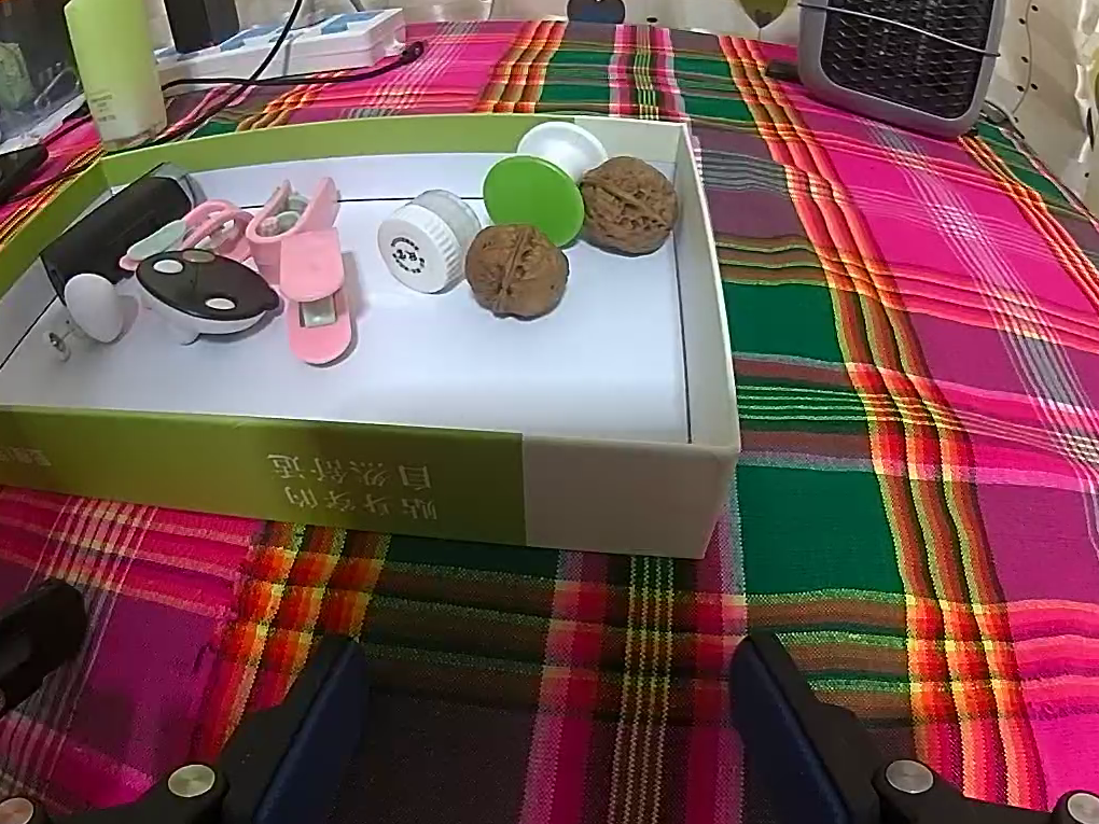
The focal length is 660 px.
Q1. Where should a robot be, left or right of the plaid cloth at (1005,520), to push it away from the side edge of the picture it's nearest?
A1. right

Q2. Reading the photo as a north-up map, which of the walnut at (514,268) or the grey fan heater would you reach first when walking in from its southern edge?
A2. the walnut

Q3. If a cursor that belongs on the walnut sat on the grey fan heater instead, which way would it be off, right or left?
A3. right

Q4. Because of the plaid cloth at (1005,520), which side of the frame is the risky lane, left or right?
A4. right

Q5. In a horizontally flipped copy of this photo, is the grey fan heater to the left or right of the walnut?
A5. left

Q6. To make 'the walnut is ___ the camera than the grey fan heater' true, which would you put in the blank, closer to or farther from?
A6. closer to

